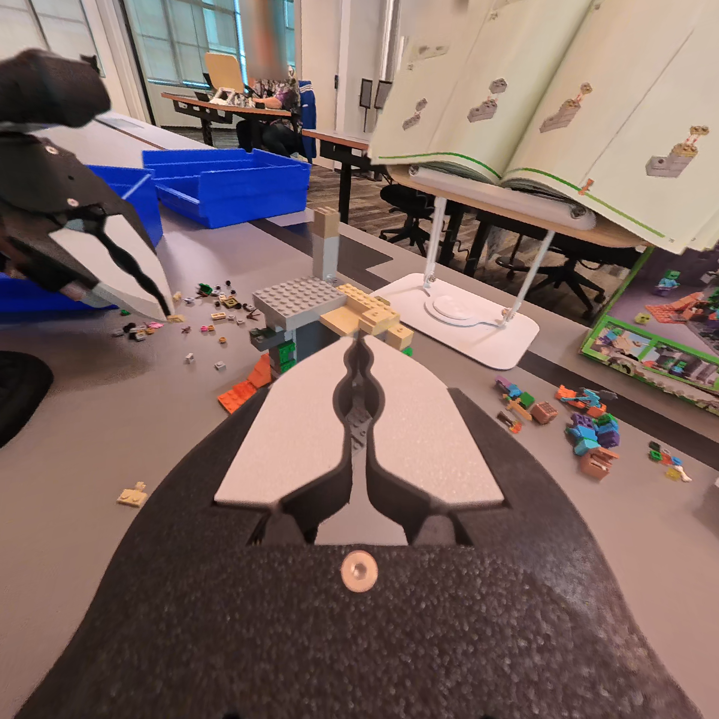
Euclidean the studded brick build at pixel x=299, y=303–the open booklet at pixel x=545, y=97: 12.4 inches
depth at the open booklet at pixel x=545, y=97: 11.6 inches
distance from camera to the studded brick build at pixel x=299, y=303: 9.6 inches
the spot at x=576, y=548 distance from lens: 2.2 inches
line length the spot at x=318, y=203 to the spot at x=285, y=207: 124.0 inches
